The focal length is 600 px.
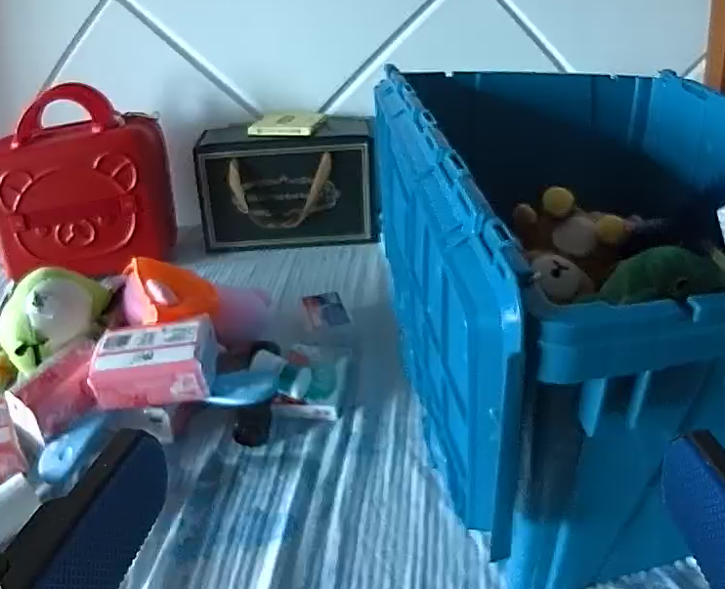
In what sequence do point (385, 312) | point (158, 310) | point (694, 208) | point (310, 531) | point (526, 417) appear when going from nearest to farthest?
point (526, 417) < point (310, 531) < point (158, 310) < point (694, 208) < point (385, 312)

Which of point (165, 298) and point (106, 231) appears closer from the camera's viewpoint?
point (165, 298)

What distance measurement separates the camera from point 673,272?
1.449 ft

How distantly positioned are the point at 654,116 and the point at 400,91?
0.403m

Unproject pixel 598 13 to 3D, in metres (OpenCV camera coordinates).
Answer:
(0.402, -0.485, 0.900)

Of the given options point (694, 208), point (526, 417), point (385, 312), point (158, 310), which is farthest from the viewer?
point (385, 312)

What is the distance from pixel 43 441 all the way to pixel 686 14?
1.173 metres

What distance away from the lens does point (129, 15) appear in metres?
0.887

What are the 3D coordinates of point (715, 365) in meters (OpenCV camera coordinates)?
(0.181, 0.039, 0.271)

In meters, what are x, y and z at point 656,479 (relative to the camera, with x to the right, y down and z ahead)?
(0.180, 0.118, 0.331)

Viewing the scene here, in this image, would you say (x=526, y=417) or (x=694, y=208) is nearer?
(x=526, y=417)

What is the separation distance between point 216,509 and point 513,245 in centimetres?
39.3

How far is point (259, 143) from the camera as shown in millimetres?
881

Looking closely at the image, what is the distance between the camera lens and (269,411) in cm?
61.3

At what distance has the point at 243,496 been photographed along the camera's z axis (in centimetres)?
53.6

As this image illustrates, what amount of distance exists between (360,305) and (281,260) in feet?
0.616

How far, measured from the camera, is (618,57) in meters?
0.940

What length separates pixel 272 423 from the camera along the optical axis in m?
0.622

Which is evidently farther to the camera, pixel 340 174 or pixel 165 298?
pixel 340 174

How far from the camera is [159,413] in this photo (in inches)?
22.74

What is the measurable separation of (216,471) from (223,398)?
0.244 feet

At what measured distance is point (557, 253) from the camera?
1.945 ft

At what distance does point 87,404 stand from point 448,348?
42.5 cm
